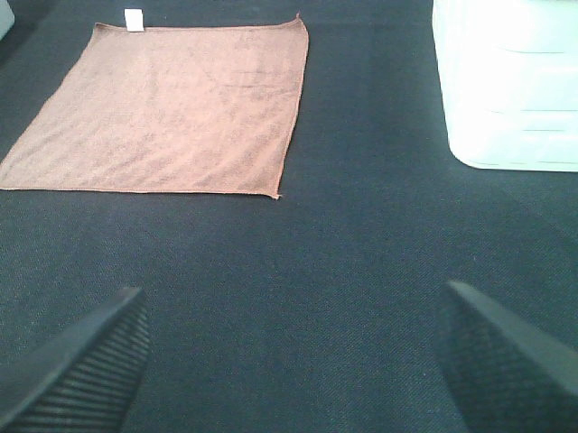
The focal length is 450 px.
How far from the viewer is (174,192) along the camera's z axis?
0.477 m

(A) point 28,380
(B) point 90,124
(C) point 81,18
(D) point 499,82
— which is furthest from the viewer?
(C) point 81,18

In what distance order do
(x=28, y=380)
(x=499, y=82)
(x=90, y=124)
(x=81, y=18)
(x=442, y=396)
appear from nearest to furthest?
1. (x=28, y=380)
2. (x=442, y=396)
3. (x=499, y=82)
4. (x=90, y=124)
5. (x=81, y=18)

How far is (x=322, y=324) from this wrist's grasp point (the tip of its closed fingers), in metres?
0.266

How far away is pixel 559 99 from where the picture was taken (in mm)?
396

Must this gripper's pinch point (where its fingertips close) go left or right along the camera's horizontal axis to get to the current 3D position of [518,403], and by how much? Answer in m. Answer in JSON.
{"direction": "right", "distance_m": 0.042}

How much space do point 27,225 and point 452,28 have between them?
493 mm

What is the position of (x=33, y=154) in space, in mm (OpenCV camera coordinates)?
(-295, -53, 528)

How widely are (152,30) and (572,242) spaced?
61.4 cm

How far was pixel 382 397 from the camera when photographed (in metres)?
0.336

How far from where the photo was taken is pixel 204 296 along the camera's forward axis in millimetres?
399

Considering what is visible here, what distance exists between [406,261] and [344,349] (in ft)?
0.332

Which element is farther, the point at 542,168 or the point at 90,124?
the point at 90,124

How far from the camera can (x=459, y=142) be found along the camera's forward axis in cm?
47.5

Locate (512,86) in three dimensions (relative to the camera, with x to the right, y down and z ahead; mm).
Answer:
(193, -99, 394)

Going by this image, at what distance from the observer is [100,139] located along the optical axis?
53.8 cm

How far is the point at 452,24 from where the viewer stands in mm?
499

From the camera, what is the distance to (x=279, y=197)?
46.6 centimetres

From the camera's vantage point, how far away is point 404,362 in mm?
352

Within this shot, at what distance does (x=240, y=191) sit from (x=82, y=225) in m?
0.161

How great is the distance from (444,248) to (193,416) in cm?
25.5

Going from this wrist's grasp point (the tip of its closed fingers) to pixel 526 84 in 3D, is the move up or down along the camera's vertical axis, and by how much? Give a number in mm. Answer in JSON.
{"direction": "up", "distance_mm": 131}

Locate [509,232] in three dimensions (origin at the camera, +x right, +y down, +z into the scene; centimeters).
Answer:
(20.4, 2.9, 42.2)

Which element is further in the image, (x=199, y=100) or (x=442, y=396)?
(x=199, y=100)

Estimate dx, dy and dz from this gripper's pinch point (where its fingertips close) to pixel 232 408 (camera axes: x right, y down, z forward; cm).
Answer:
(-4.2, 12.3, 21.8)

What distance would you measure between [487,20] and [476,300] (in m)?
0.347

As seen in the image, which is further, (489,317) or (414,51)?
(414,51)
